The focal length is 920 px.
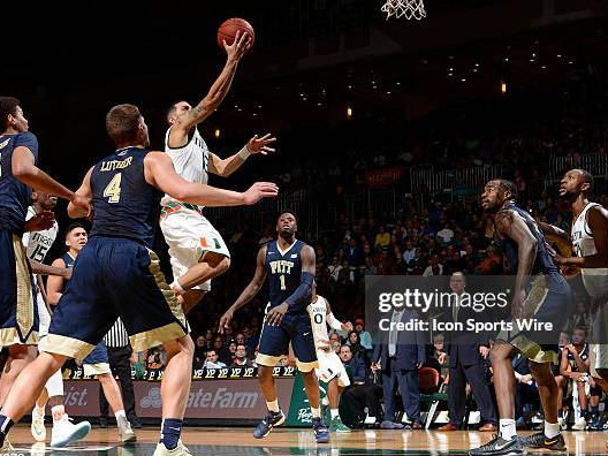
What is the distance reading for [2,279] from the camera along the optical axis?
20.4 ft

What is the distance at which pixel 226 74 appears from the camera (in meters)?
6.68

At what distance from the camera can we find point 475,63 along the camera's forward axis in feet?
81.4

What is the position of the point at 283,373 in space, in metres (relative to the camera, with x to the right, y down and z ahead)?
(-0.33, 2.38, 14.97)

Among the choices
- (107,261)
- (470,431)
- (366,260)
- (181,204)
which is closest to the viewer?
(107,261)

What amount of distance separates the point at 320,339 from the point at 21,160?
8098 mm

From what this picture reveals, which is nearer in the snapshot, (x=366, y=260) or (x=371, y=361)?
(x=371, y=361)

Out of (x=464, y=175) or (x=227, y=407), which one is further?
(x=464, y=175)

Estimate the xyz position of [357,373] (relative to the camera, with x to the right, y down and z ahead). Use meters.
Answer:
(0.90, 2.44, 15.38)

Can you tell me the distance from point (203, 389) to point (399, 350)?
3740 millimetres

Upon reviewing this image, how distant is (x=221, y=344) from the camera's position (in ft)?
60.8

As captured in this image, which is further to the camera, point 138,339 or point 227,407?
point 227,407

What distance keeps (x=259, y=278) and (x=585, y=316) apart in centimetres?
606

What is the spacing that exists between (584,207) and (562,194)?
0.26m

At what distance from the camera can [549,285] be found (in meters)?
7.86

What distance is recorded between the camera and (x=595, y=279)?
799 centimetres

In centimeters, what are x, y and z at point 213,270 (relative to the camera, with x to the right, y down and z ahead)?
(-72, 34, 734)

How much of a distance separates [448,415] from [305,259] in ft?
16.4

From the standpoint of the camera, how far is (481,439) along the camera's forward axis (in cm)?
1052

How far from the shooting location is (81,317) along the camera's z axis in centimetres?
540

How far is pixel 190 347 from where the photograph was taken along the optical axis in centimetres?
567

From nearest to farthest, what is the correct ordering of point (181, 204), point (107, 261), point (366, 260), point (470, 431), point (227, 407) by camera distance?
point (107, 261), point (181, 204), point (470, 431), point (227, 407), point (366, 260)

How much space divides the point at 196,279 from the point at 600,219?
343 cm
